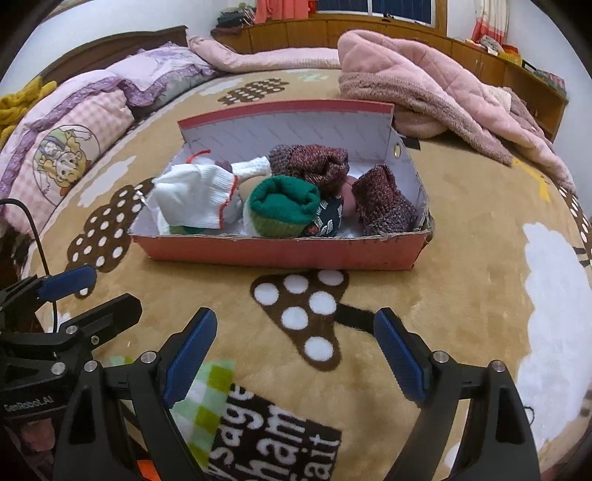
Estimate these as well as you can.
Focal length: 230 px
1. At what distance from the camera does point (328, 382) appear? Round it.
14 centimetres or so.
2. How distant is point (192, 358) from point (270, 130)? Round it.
About 26 centimetres apart.
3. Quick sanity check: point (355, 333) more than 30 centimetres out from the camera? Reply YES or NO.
NO
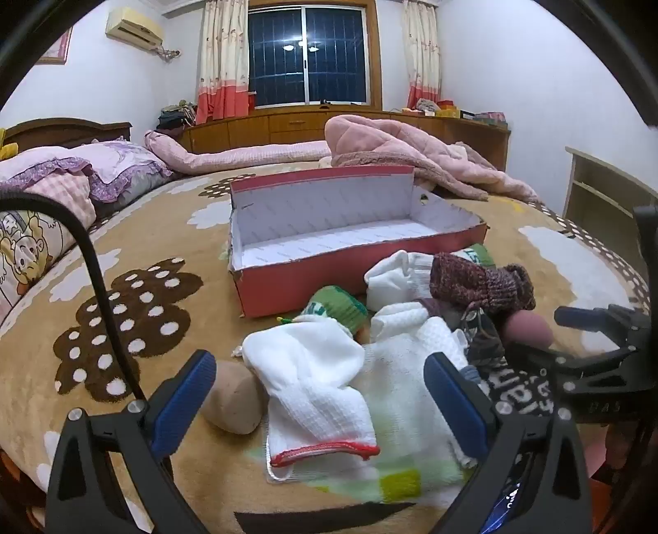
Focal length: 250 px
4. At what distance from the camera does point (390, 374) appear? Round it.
14 centimetres or so.
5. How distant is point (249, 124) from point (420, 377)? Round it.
About 244 centimetres apart.
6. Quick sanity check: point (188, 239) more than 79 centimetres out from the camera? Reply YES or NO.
NO
